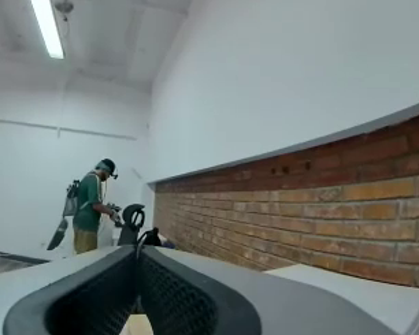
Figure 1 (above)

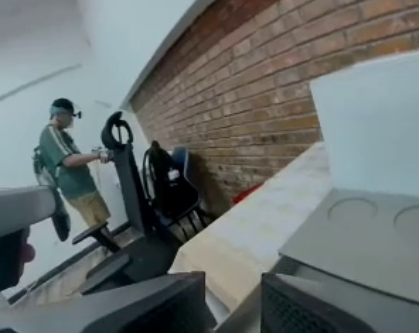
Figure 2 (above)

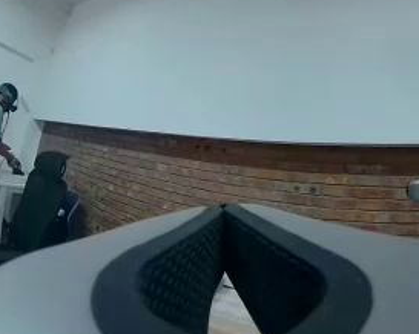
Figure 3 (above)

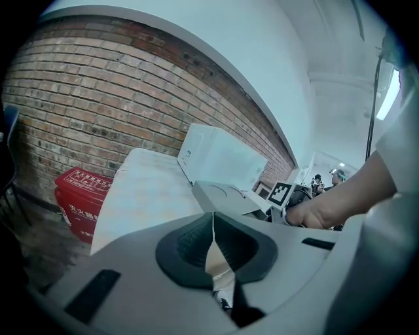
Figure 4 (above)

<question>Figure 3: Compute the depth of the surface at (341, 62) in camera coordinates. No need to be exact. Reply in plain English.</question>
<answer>The z-distance from the camera to the surface at (341, 62) is 1.0 metres.</answer>
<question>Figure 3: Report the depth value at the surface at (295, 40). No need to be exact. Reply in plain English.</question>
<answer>By my estimate, the surface at (295, 40) is 1.1 metres from the camera.</answer>
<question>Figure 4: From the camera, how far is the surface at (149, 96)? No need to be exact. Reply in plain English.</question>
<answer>The picture puts the surface at (149, 96) at a depth of 0.4 metres.</answer>
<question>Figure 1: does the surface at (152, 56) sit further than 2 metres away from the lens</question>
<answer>yes</answer>
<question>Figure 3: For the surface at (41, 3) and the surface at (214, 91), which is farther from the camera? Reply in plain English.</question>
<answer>Comparing the surface at (214, 91) and the surface at (41, 3), the more distant object is the surface at (41, 3).</answer>
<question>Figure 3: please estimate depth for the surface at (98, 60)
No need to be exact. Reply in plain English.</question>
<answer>The surface at (98, 60) lies at roughly 2.0 metres from the camera.</answer>
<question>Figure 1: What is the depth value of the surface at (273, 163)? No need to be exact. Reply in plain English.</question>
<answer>The surface at (273, 163) is at a depth of 1.1 metres.</answer>
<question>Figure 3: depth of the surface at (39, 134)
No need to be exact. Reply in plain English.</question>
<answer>The z-distance from the camera to the surface at (39, 134) is 2.7 metres.</answer>
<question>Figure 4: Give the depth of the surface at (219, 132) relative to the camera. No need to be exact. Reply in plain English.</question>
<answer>The camera is separated from the surface at (219, 132) by 0.3 metres.</answer>
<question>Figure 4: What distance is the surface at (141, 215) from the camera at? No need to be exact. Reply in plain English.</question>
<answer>The depth at the surface at (141, 215) is 0.2 metres.</answer>
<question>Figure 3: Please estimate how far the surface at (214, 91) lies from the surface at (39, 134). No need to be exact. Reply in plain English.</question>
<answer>Taking depth into account, the surface at (214, 91) and the surface at (39, 134) are 2.6 metres apart.</answer>
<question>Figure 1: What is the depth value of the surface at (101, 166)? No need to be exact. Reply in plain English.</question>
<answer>The camera sees the surface at (101, 166) at a depth of 2.2 metres.</answer>
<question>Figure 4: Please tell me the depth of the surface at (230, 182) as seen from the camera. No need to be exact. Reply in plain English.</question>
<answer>The camera is separated from the surface at (230, 182) by 0.5 metres.</answer>
